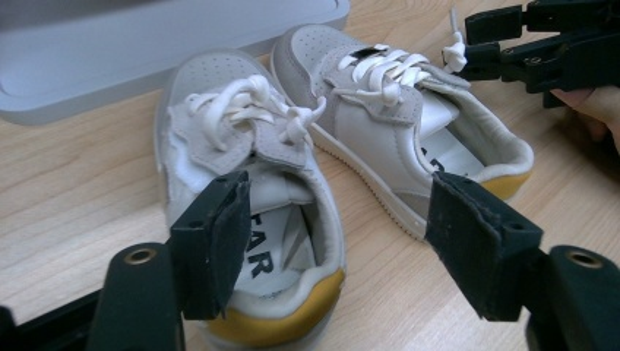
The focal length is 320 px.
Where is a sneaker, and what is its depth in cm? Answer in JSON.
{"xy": [405, 126], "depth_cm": 14.2}
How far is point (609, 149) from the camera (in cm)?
23.8
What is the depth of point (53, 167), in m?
0.17
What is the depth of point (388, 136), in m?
0.15
